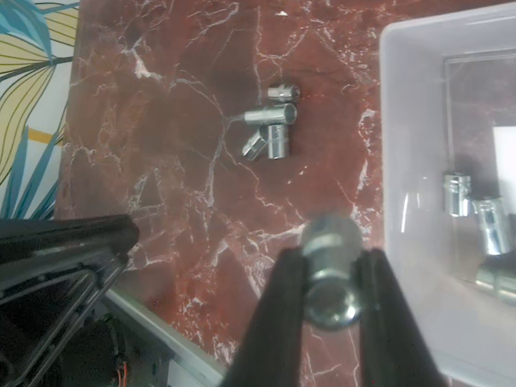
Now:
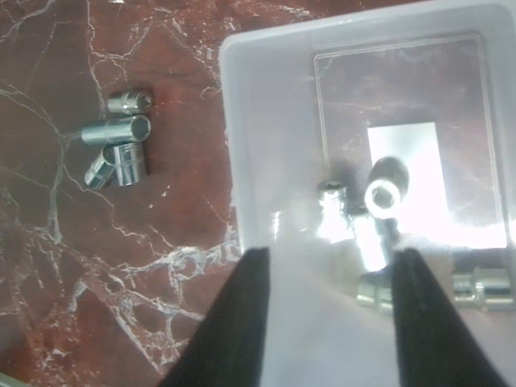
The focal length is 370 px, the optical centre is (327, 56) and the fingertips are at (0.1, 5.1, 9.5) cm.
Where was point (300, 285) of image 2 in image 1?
[416, 265]
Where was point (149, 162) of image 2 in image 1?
[292, 144]
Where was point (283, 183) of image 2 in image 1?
[410, 171]
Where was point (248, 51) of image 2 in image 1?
[404, 38]
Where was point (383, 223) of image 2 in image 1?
[505, 217]
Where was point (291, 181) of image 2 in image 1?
[417, 169]
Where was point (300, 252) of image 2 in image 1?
[419, 234]
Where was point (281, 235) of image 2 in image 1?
[406, 216]
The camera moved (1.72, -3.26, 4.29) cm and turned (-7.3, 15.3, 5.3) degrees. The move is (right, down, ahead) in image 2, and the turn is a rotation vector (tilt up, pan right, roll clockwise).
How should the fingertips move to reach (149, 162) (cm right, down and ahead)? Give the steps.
Match in image 1: (292, 144)
Lens distortion: small
Without the rotation = (292, 144) rotated by (7.3, -15.3, -5.3) degrees = (196, 107)
Parallax in y = 107 - 162 = -55 px
Pixels from centre = 107 - 56 = 51 px
Depth = (focal length * move down - pixels from centre * move ahead) / parallax = (370 * (-3.26) - 51 * 4.29) / (-55) = (-1206.2 - 218.79) / (-55) = -1424.99 / (-55) = 25.9 cm
Right of the camera: about -12.5 cm
Down from the camera: about 6.9 cm
Offset = (right, down, depth) - fingertips = (-12.5, 6.9, 25.9) - (0.1, 5.1, 9.5) = (-12.6, 1.8, 16.4) cm
Would closing now pinch that exact spot? no
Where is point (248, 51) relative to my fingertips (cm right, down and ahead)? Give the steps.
Match in image 1: (404, 38)
Lens distortion: small
Without the rotation = (404, 38) rotated by (7.3, -15.3, -5.3) degrees = (300, -12)
Parallax in y = -12 - 51 = -63 px
Pixels from centre = -12 - 56 = -68 px
Depth = (focal length * move down - pixels from centre * move ahead) / parallax = (370 * (-3.26) - (-68) * 4.29) / (-63) = (-1206.2 - (-291.72)) / (-63) = -914.48 / (-63) = 14.5 cm
Right of the camera = (x - centre x) * depth / focal length = (248 - 327) * 14.5 / 370 = -3.1 cm
Down from the camera = (y - centre y) * depth / focal length = (51 - 56) * 14.5 / 370 = -0.2 cm
Offset = (right, down, depth) - fingertips = (-3.1, -0.2, 14.5) - (0.1, 5.1, 9.5) = (-3.2, -5.3, 5.0) cm
Would closing now pinch that exact spot? no
